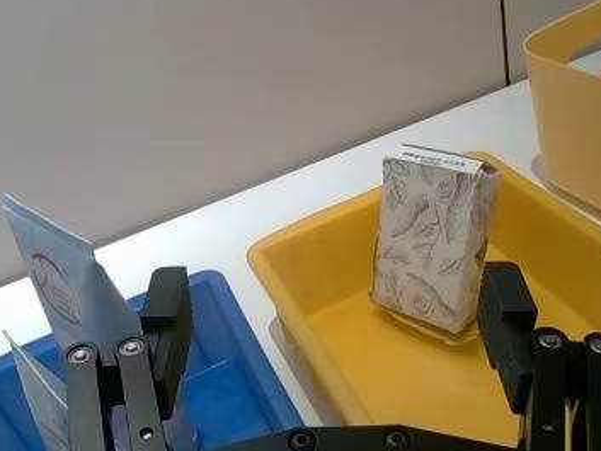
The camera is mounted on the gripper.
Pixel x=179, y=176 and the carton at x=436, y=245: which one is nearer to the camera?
carton at x=436, y=245
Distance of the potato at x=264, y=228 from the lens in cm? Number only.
can't see any potato
